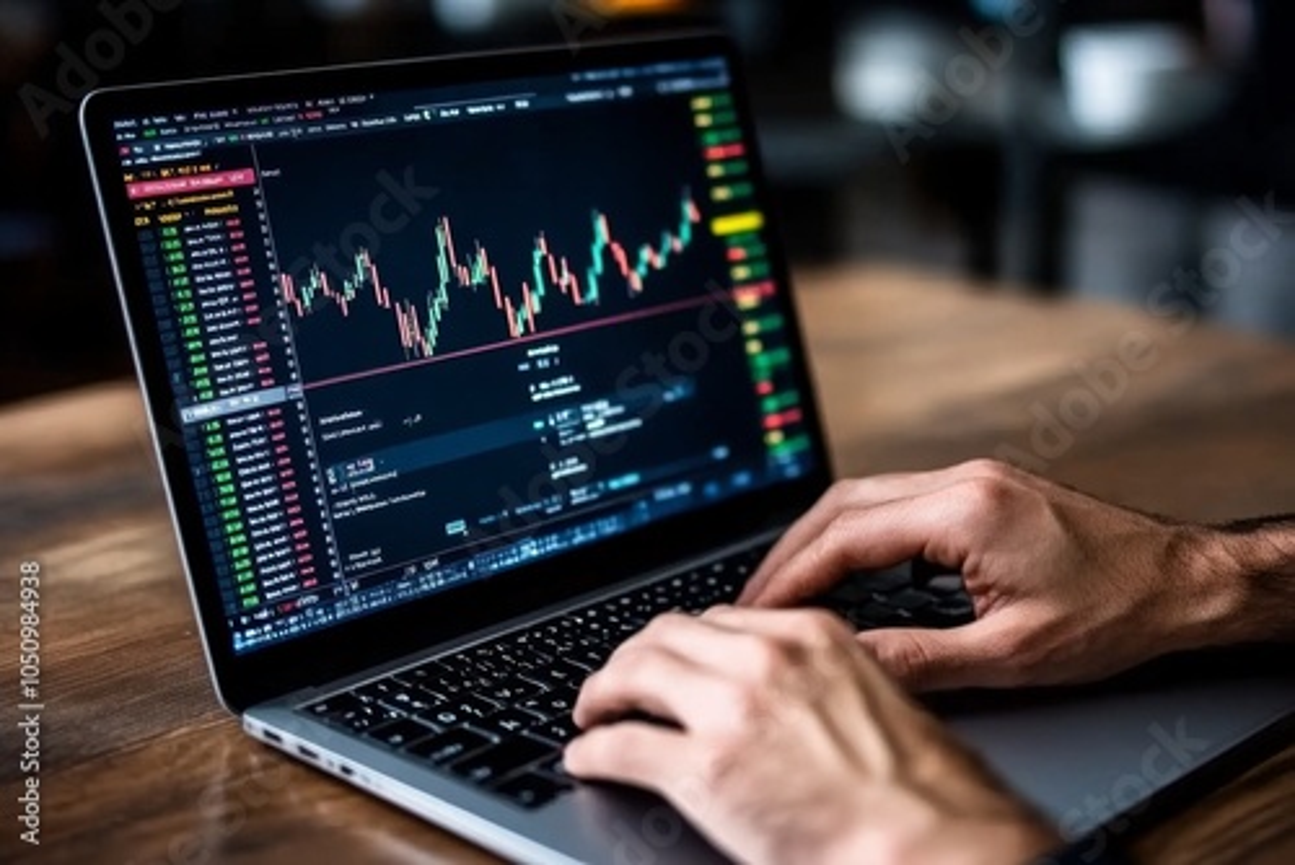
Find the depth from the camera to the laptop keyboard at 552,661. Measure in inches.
37 in from the camera.
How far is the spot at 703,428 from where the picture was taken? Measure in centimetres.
Close to 109 cm.
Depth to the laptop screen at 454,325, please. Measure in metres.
1.00 m.
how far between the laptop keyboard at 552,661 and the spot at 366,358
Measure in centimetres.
I get 14 cm.
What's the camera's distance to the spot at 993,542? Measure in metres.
Somewhere near 0.93 m.
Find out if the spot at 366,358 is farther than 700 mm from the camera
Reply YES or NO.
YES
